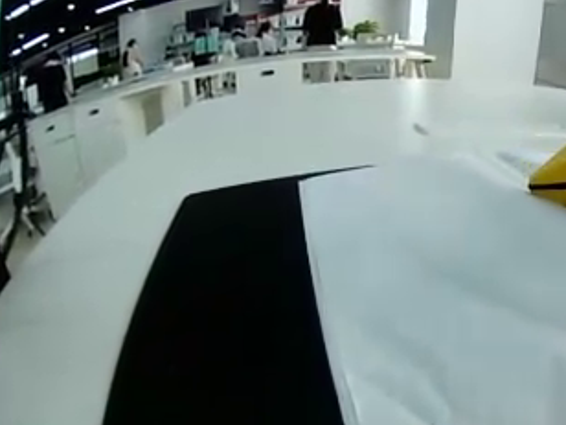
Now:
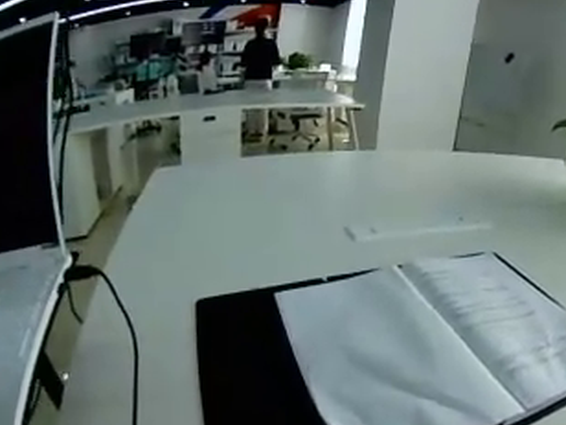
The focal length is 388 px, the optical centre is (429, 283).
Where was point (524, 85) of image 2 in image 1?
out of view
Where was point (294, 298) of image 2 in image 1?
[328, 187]
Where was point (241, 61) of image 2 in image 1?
[304, 31]
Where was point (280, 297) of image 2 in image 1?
[306, 186]
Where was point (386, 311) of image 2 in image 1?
[480, 199]
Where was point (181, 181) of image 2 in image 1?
[218, 106]
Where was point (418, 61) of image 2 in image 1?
[489, 16]
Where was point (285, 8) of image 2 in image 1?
out of view
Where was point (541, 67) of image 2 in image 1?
out of view
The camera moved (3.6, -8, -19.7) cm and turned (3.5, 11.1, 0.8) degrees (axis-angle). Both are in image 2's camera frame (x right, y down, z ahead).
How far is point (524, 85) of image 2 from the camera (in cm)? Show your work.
Same point in image 1: out of view, so can't triangulate
Estimated depth ≈ 309.8 cm
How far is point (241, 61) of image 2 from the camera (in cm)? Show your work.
Same point in image 1: (304, 31)
Lens distortion: too large to triangulate
Estimated depth ≈ 350.3 cm
